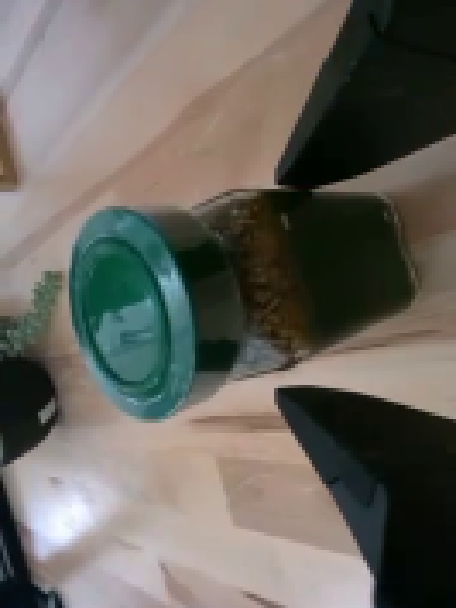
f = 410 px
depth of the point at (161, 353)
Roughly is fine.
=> 8 cm
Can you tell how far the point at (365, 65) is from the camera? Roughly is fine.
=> 6 cm
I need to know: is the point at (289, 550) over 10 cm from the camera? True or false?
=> true
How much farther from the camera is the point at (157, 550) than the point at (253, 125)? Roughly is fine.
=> 13 cm
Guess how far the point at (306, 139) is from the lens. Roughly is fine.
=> 8 cm
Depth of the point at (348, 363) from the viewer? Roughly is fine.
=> 16 cm
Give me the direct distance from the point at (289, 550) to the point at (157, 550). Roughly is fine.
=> 14 cm
